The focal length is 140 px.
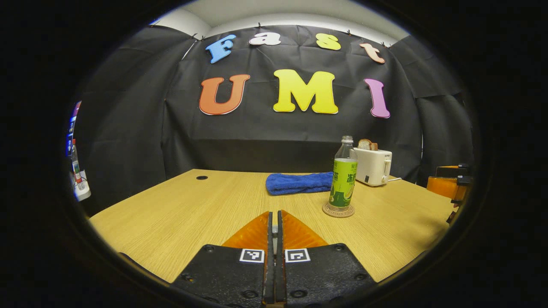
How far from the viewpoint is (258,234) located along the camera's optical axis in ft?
0.323

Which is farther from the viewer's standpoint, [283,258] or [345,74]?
[345,74]

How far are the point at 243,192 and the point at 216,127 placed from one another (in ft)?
1.391

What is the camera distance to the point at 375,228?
184 mm

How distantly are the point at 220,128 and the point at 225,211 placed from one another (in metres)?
0.493

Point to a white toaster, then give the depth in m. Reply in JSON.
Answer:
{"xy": [372, 167], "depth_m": 0.407}

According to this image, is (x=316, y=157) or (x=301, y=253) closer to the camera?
(x=301, y=253)

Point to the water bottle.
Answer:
[343, 175]

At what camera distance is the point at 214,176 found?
0.573 metres

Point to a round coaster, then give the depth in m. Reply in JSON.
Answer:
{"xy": [338, 210], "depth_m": 0.281}

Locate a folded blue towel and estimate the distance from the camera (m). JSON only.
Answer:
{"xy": [299, 183], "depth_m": 0.418}

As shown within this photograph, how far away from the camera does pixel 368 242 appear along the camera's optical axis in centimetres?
14.9

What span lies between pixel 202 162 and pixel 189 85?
1.826ft

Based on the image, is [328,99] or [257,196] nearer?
[257,196]

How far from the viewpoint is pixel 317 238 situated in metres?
0.086

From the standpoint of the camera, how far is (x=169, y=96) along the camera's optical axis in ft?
1.949

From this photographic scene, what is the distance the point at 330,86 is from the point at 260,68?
1.289ft

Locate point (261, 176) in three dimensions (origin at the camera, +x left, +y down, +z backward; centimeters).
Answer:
(5.1, 10.1, -60.3)

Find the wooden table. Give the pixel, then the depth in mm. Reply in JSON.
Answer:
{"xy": [180, 214], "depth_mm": 241}

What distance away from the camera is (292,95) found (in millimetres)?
605

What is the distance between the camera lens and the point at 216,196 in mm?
368

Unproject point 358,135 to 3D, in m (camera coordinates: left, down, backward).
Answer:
(-0.436, -0.120, -0.589)
